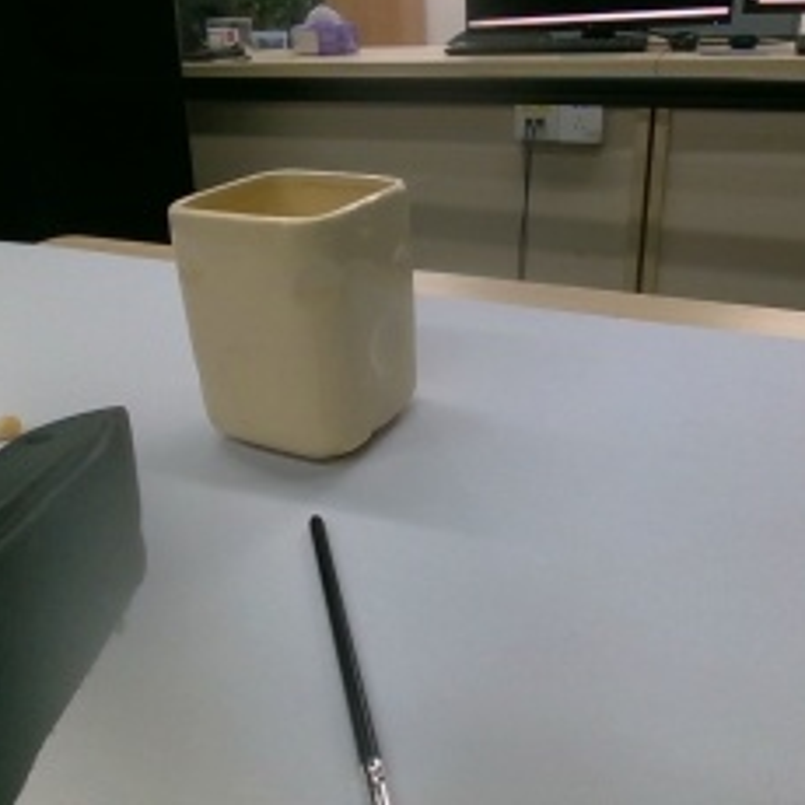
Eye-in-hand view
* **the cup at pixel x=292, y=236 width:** 0.096 metres
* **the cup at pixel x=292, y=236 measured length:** 0.138 metres
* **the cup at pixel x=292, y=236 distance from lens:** 0.283 metres
